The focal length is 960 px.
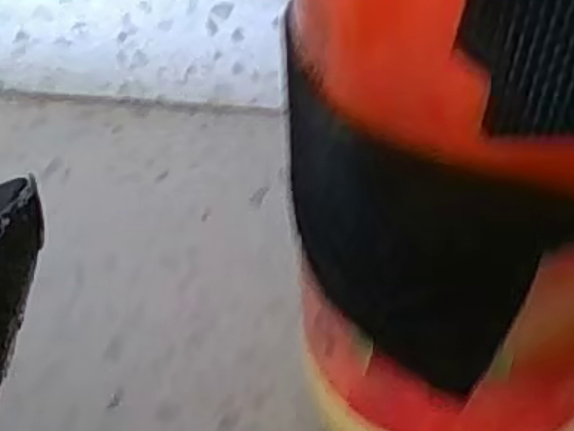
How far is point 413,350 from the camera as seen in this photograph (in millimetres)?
133

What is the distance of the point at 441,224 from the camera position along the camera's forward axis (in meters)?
0.115

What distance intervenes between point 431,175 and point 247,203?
0.112 metres

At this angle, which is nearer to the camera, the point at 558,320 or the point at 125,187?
the point at 558,320

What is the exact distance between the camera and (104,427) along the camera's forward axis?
0.595 feet

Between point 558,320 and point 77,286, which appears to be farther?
point 77,286

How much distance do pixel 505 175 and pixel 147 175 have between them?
0.134 metres

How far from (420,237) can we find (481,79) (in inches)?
0.98

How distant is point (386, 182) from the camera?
116mm

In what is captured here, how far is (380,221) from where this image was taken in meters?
0.121

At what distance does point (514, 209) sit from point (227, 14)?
0.128 m

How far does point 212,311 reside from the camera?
0.200 metres

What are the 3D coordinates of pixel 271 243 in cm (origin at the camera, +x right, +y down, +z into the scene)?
(-0.3, 0.6, 21.2)

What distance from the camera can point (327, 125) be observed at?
12.1 cm

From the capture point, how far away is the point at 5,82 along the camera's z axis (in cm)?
24.5

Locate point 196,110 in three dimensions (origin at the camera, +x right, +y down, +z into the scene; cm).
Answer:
(-2.2, -2.6, 24.3)

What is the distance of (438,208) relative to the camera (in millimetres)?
114

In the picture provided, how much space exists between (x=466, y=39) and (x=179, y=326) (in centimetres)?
11.5

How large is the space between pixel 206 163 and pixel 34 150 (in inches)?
1.66

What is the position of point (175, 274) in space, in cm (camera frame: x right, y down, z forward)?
(-2.4, 1.3, 20.7)
